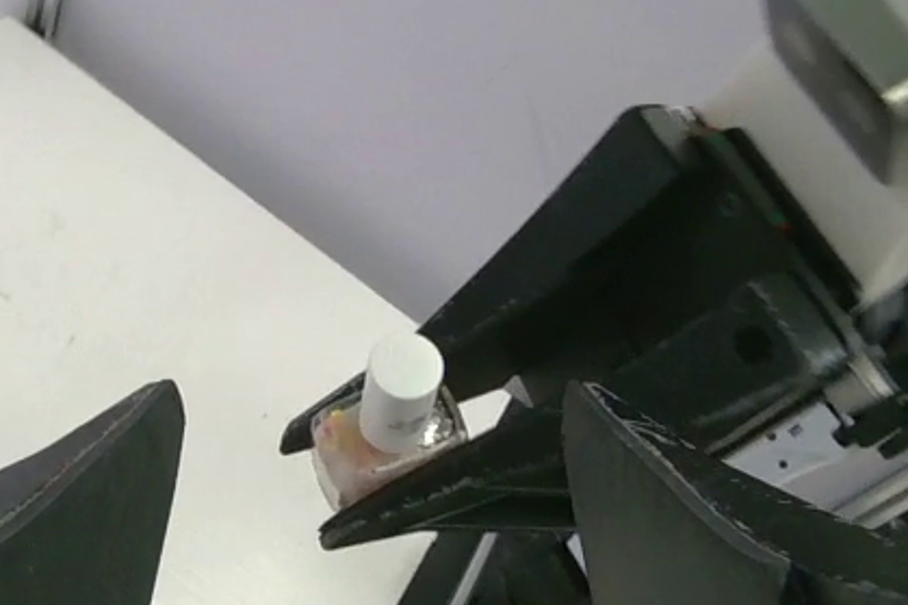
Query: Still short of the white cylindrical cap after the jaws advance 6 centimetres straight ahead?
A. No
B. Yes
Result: A
